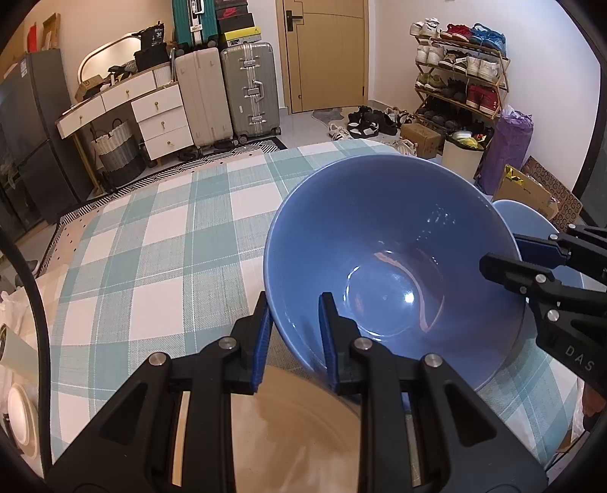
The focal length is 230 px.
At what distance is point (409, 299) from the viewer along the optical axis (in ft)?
0.605

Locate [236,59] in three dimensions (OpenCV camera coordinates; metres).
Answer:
(-0.397, -1.167, 1.158)

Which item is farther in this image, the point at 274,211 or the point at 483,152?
the point at 483,152

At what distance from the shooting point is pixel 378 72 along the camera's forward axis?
1.952 meters

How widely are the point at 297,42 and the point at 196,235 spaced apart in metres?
2.210

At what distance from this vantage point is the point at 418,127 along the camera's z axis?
134.5 centimetres

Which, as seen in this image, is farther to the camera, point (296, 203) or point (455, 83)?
point (455, 83)

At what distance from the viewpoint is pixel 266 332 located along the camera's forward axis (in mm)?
93

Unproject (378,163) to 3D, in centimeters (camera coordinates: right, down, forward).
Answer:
(6.6, -6.0, 17.4)

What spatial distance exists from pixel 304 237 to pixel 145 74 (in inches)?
64.87

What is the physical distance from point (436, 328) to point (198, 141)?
1.745 meters

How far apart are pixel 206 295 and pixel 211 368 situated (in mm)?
184

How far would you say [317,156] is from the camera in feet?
1.417

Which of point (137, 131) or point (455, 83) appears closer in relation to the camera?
point (455, 83)

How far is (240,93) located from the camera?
4.422 ft

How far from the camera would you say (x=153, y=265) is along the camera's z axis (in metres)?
0.263

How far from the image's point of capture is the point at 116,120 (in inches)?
45.37
